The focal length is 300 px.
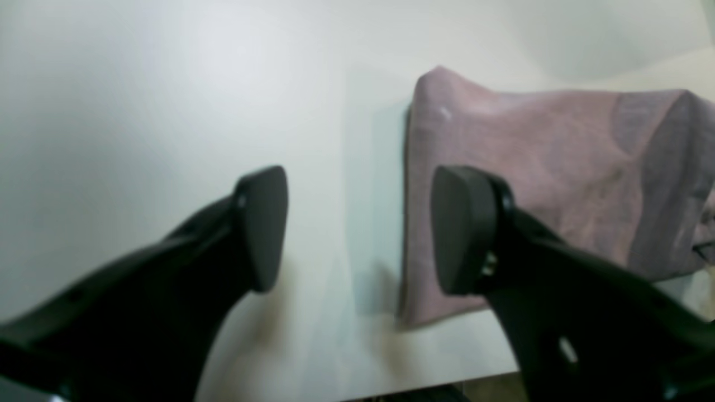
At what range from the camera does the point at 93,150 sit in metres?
0.138

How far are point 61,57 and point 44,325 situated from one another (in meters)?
0.152

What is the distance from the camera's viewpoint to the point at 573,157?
0.703ft

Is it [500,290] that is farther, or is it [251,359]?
[251,359]

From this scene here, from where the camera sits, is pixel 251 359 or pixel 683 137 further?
pixel 683 137

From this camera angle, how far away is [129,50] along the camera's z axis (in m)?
0.144

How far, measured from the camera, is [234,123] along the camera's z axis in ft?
0.521

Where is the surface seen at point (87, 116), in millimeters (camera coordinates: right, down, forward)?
(-127, -40, 138)

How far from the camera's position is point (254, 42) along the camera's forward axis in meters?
0.163

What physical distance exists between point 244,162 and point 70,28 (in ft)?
0.316

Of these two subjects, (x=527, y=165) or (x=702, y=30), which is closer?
(x=527, y=165)

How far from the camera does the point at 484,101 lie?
0.647ft

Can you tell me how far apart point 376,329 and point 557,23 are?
269mm

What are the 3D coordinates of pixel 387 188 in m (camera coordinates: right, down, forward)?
(0.015, -0.010, 0.186)

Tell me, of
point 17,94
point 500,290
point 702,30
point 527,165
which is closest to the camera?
point 500,290

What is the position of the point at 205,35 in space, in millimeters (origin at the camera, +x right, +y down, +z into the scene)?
(-81, -87, 155)

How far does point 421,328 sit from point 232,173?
0.469ft

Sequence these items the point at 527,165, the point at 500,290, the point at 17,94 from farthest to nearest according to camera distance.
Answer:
the point at 527,165
the point at 17,94
the point at 500,290

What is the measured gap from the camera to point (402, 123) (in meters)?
0.191

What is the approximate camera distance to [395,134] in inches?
7.44

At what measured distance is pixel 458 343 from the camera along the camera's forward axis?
0.197 meters

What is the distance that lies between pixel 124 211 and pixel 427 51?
0.194m
